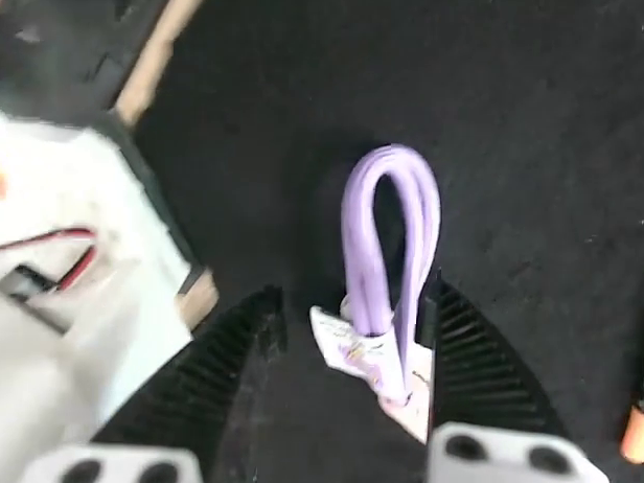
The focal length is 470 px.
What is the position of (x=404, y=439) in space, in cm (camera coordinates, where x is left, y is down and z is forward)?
(-3.4, 8.3, 20.1)

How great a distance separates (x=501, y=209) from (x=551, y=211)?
0.015 metres

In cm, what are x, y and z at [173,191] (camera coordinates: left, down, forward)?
(4.7, -1.6, 15.1)

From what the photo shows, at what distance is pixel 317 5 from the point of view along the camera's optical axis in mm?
124

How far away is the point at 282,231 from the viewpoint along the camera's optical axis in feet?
0.510

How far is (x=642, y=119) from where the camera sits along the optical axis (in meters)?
0.134

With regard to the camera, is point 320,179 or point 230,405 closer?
point 230,405

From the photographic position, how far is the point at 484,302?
16.6 centimetres

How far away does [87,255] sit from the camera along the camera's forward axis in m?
0.149

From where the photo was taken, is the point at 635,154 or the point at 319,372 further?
the point at 319,372

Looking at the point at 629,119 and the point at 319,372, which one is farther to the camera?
the point at 319,372

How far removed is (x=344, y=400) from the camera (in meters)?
0.191

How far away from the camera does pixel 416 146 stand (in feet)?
0.460

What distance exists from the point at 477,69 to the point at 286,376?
127 millimetres

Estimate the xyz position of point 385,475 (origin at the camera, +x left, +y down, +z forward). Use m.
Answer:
(-0.028, 0.103, 0.212)

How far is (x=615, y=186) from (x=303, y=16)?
10.4 centimetres

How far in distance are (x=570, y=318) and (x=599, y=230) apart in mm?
35

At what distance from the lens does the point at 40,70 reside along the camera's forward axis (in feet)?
0.439

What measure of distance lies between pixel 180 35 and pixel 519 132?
0.099 m

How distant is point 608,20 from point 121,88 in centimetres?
13.3

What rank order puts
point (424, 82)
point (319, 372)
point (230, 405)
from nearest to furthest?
point (230, 405), point (424, 82), point (319, 372)

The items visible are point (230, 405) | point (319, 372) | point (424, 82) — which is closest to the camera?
point (230, 405)

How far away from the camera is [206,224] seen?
0.155m
